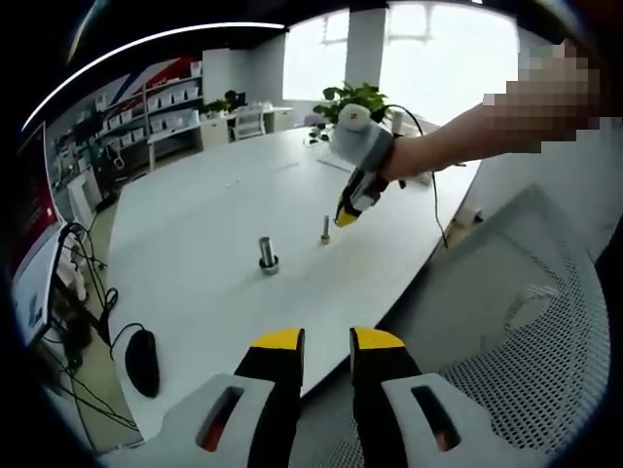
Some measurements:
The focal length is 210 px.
The distance of the point at column 182, row 119 from the potted plant located at column 355, row 100 is about 319 centimeters.
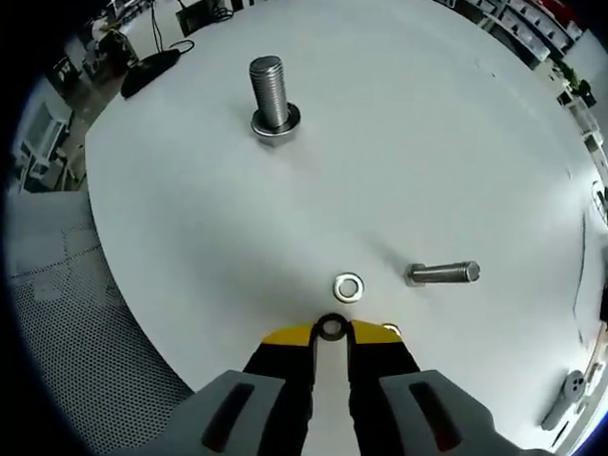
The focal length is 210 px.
The distance of the point at column 282, row 106 from the washer located at column 332, row 328 is about 15 centimeters.
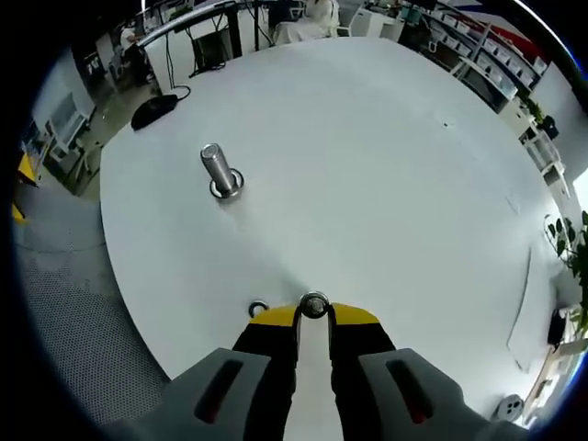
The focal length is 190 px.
The distance of the small washer located at column 314, row 305 from the stud located at column 220, row 172 is about 13 centimeters.
